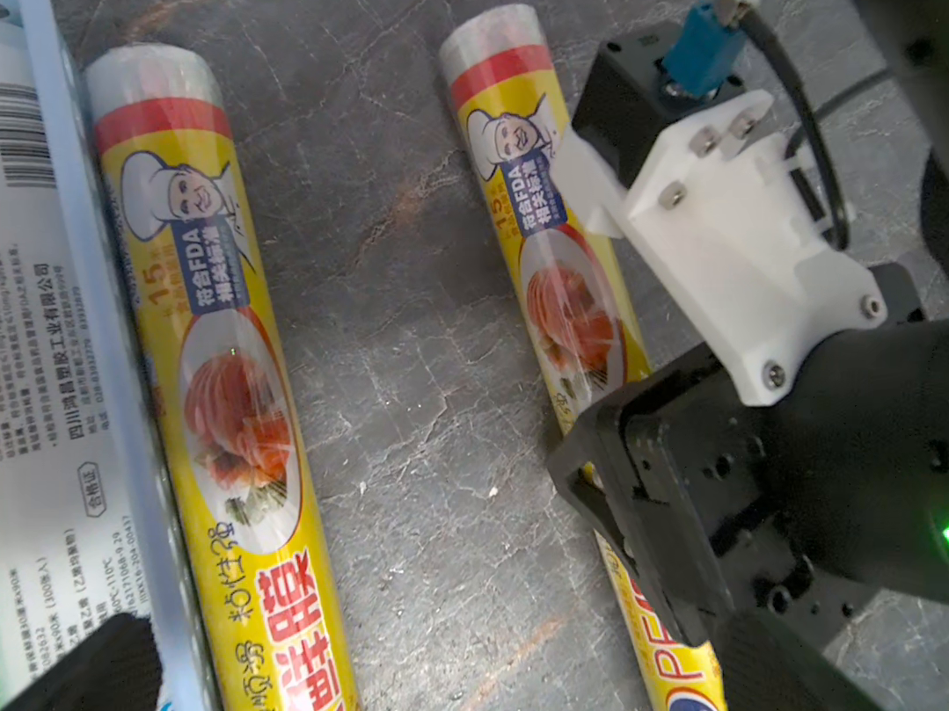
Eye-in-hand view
Along the approach vector, what's the offset from the TCP to the roll @ (162, 126)?
A: 11.8 centimeters
B: 20.3 centimeters
A: 11.8 centimeters

What lateral offset do the fingertips have to make up to be aligned with the roll @ (162, 126)?
A: left by 7.9 centimeters
B: right by 7.9 centimeters
A: left by 7.9 centimeters

